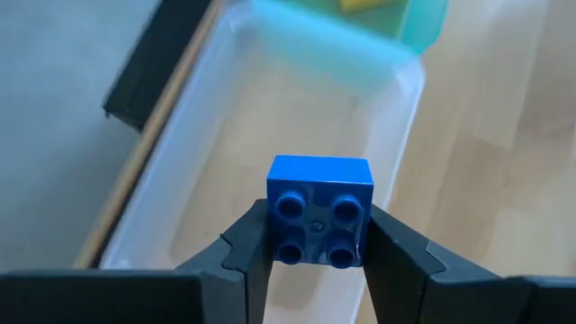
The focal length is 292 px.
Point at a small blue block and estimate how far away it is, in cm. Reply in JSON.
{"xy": [318, 210], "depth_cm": 9.0}
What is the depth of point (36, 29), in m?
1.099
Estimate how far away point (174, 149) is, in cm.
20.7
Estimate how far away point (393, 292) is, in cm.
7.3
